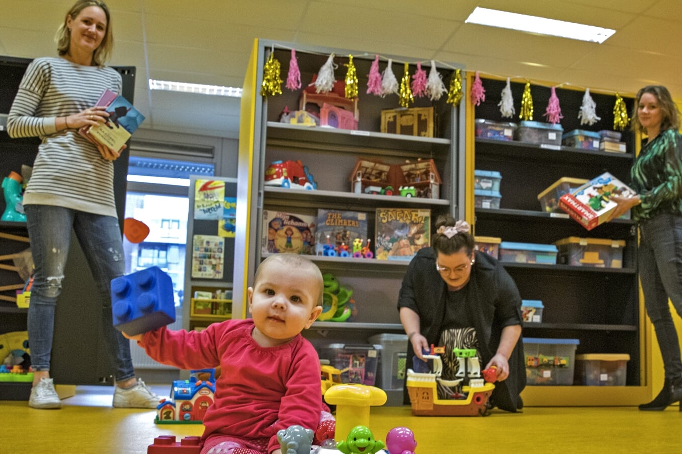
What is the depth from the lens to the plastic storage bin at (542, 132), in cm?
441.8
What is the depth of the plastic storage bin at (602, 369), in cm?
432.4
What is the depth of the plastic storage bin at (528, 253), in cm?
431.2
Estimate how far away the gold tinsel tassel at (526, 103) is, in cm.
425.8
